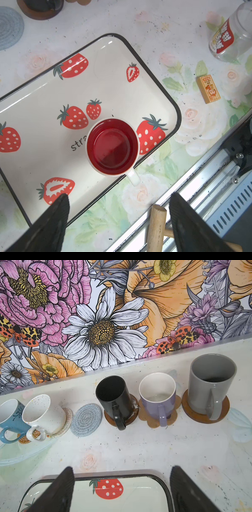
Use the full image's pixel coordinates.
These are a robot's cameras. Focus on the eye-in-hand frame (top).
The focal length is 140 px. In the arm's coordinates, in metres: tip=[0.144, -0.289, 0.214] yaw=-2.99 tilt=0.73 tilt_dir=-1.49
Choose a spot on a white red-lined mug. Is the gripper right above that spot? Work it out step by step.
White red-lined mug: at (112, 146)
Going straight down, the gripper lands at: (112, 175)
Error right in the image ≈ -0.001 m
Error up in the image ≈ 0.053 m
Image right, in the arm's axes = (cos(yaw), sin(yaw)) = (cos(-2.99), sin(-2.99)) = (-0.989, -0.151)
Image up, in the arm's axes = (-sin(yaw), cos(yaw)) = (0.151, -0.989)
Move = error right × image right + error up × image up = -0.001 × (-0.989, -0.151) + 0.053 × (0.151, -0.989) = (0.009, -0.052) m
Goal = tip + move = (0.144, -0.289) + (0.009, -0.052) = (0.153, -0.341) m
Length of the move = √(0.009² + (-0.052)²) = 0.053 m
Lined up (within 0.02 m)? 0.053 ≥ 0.02, so no
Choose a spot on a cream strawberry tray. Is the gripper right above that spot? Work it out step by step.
Cream strawberry tray: at (28, 122)
Going straight down, the gripper lands at: (112, 175)
Error right in the image ≈ -0.175 m
Error up in the image ≈ 0.100 m
Image right, in the arm's axes = (cos(yaw), sin(yaw)) = (cos(-2.99), sin(-2.99)) = (-0.989, -0.151)
Image up, in the arm's axes = (-sin(yaw), cos(yaw)) = (0.151, -0.989)
Move = error right × image right + error up × image up = -0.175 × (-0.989, -0.151) + 0.100 × (0.151, -0.989) = (0.188, -0.072) m
Goal = tip + move = (0.144, -0.289) + (0.188, -0.072) = (0.332, -0.361) m
Length of the move = √(0.188² + (-0.072)²) = 0.201 m
Lined up (within 0.02 m)? 0.201 ≥ 0.02, so no
